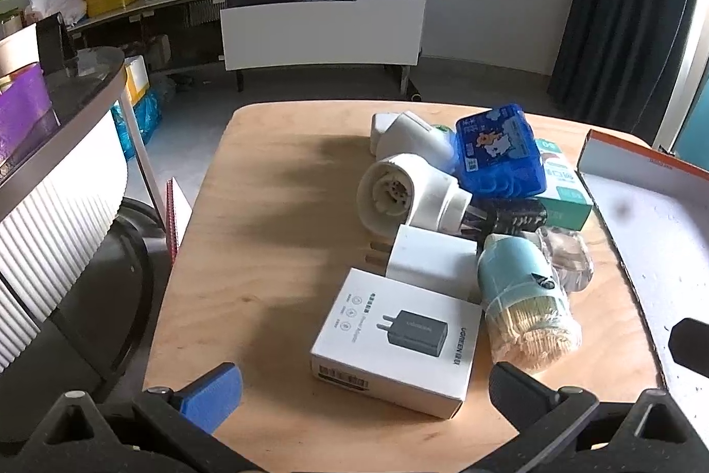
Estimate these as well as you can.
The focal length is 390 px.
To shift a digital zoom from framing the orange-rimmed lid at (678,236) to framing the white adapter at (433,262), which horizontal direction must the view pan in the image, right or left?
Left.

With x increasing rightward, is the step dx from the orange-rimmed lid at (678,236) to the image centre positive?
No.

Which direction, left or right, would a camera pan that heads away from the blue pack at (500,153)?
Left.

